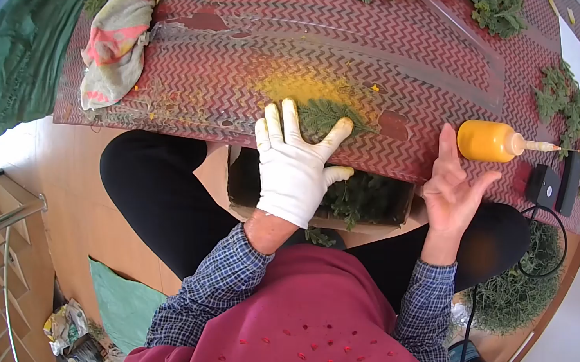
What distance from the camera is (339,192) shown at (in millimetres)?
518

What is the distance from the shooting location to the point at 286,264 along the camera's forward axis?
13.66 inches

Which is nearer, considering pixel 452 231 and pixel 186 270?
pixel 452 231

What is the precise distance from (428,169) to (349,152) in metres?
0.128

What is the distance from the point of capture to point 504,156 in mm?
223

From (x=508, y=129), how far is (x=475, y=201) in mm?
113

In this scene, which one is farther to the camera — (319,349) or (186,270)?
(186,270)

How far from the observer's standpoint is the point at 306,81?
12.81 inches

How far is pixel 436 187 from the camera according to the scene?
270 millimetres

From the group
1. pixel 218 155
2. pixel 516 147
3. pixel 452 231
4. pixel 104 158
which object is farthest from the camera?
pixel 218 155

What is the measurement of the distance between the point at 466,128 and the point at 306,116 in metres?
0.238

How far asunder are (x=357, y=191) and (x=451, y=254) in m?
0.266

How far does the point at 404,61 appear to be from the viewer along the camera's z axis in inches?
11.97

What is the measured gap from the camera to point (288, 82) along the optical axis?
12.92 inches

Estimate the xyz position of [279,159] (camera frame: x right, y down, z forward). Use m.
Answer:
(-0.013, -0.026, 0.301)

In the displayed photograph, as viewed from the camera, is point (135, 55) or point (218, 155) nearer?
point (135, 55)

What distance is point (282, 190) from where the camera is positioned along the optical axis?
286 mm

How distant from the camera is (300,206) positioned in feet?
0.922

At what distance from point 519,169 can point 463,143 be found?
184mm

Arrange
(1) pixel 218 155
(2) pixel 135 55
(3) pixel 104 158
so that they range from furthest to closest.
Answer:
(1) pixel 218 155 → (2) pixel 135 55 → (3) pixel 104 158

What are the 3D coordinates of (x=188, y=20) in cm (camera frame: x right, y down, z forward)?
(-18.2, -28.0, 32.5)

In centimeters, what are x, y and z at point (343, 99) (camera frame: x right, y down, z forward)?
(7.4, -11.7, 32.4)

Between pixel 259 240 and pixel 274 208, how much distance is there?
0.042 m
